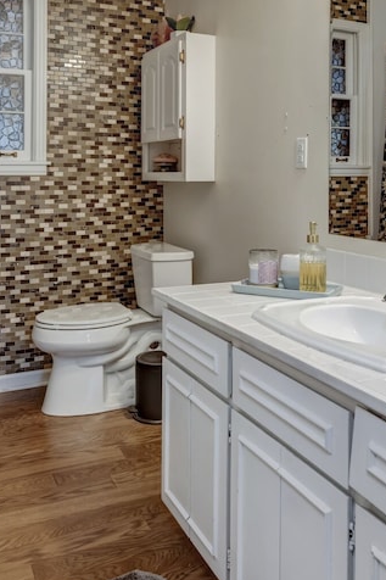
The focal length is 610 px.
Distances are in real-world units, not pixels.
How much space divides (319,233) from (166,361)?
2.34 feet

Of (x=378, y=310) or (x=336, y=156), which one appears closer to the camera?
(x=378, y=310)

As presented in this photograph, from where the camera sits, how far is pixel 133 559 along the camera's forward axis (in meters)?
2.07

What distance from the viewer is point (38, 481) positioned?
2547 mm

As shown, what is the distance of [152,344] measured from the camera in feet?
11.1

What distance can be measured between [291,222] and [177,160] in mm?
1010

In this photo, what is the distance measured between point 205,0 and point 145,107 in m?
0.70

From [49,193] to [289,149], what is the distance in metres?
1.57

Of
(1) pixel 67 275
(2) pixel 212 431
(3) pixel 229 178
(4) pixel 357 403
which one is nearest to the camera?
(4) pixel 357 403

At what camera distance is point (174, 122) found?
9.77ft

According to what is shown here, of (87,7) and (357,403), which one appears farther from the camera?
(87,7)

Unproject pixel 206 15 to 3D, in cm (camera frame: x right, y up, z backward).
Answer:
(7, 140, -294)

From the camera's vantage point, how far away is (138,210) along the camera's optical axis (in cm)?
365

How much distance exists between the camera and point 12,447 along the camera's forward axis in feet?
9.29

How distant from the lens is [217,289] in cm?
206

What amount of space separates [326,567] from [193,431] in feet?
2.23

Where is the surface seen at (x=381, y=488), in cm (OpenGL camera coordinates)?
(32, -33, -112)

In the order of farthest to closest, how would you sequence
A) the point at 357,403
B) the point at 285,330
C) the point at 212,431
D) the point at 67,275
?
the point at 67,275
the point at 212,431
the point at 285,330
the point at 357,403

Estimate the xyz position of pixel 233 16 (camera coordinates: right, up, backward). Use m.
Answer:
(0.19, 1.28, -2.69)

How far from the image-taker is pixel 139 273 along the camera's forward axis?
340 centimetres

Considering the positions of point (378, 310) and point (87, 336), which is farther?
point (87, 336)

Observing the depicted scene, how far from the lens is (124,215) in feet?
11.9

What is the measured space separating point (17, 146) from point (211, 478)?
2237 millimetres
